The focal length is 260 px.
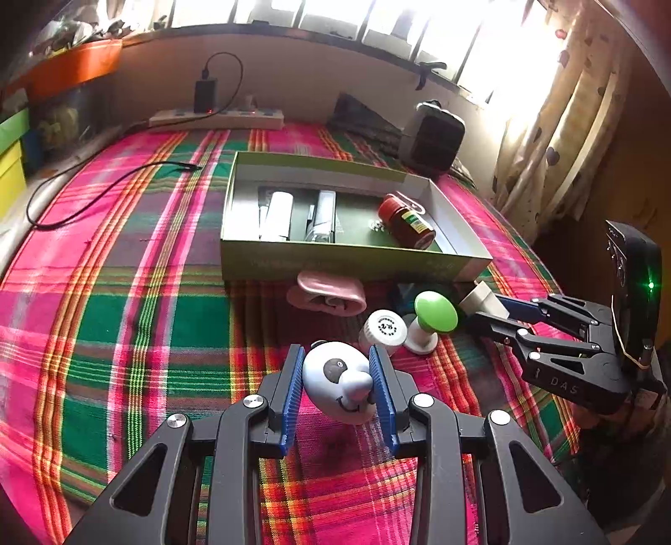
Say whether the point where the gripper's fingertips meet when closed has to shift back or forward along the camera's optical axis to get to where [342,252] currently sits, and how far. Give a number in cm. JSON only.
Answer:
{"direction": "forward", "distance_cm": 3.7}

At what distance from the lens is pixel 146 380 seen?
0.107m

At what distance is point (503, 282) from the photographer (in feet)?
0.874

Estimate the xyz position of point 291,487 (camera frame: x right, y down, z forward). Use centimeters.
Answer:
(-2.1, 9.8, 9.6)

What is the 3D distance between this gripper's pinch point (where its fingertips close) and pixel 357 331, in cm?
4.2

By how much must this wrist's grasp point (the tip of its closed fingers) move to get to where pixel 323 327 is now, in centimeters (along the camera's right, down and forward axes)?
(-0.7, -0.8, 3.4)

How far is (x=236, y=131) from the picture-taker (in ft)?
1.190

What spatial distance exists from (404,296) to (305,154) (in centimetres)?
26.9

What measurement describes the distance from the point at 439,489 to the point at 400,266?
16.6 centimetres

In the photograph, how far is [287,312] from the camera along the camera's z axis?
0.536 feet

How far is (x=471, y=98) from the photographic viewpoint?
1.625 feet

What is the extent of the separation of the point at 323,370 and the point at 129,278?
152 mm

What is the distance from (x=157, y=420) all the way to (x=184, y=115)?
1.551 ft

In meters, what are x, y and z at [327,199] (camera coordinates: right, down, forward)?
(-0.006, -0.072, 0.211)

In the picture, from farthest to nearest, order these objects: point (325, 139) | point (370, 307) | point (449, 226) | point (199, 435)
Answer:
point (325, 139), point (449, 226), point (370, 307), point (199, 435)

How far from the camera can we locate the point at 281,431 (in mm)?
67

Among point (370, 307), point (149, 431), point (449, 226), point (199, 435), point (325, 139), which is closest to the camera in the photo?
point (199, 435)

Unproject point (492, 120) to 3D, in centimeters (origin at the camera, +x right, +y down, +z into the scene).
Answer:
(46.6, -48.7, 54.5)

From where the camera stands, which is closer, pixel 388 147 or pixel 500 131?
pixel 388 147

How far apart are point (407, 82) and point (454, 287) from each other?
53.0 cm

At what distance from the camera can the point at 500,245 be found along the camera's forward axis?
33.6cm

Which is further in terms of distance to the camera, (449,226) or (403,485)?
(449,226)

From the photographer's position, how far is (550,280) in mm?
329

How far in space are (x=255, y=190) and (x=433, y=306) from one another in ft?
0.652

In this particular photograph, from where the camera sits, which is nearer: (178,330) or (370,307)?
(178,330)

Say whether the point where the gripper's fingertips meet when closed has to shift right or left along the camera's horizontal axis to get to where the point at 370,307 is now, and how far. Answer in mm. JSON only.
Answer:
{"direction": "right", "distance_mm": 26}

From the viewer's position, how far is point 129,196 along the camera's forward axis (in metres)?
0.194
